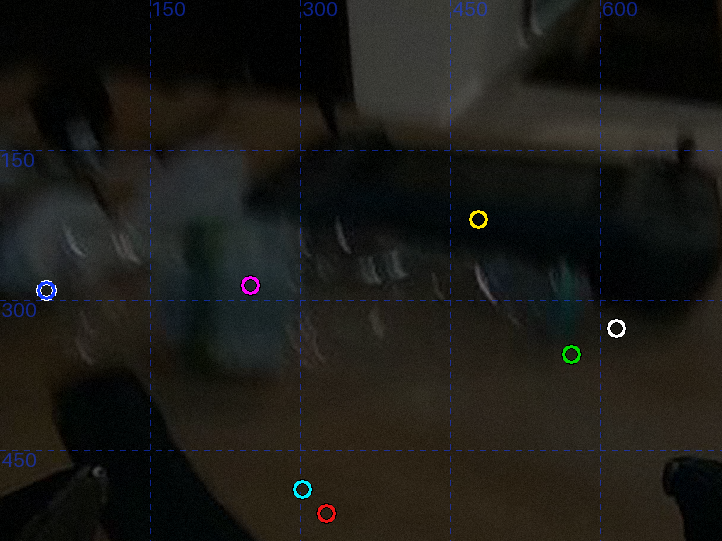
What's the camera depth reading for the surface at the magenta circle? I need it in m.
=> 0.362 metres
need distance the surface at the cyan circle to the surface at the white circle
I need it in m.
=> 0.146 metres
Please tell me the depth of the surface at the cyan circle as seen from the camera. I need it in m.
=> 0.330 metres
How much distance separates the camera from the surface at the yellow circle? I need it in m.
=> 0.401 metres
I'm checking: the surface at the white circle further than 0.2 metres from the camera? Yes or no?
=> yes
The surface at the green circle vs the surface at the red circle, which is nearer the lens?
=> the surface at the red circle
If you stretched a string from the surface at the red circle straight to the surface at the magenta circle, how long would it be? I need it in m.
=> 0.091 metres
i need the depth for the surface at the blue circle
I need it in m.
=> 0.414 metres
